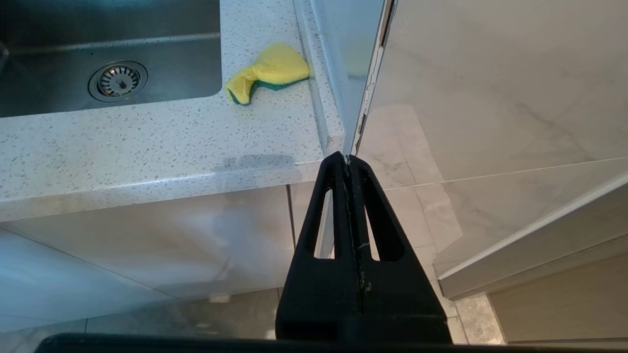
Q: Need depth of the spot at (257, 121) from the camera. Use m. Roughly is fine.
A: 0.34 m
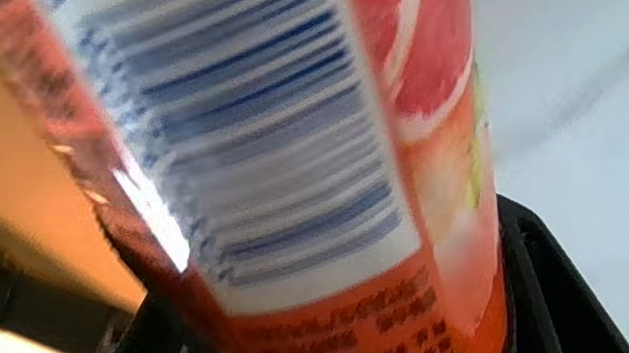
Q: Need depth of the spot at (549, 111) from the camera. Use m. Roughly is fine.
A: 0.52 m
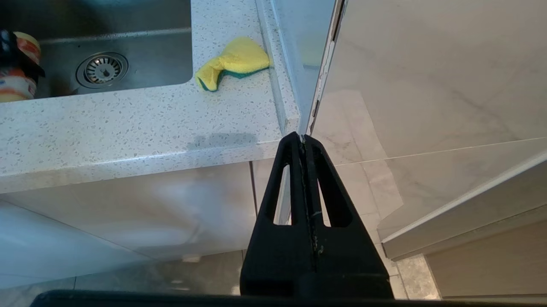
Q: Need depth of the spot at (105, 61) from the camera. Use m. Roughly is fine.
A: 0.66 m
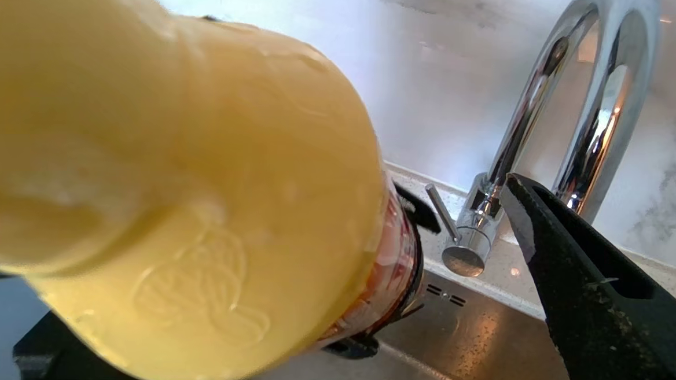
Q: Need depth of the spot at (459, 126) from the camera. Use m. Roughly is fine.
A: 0.46 m
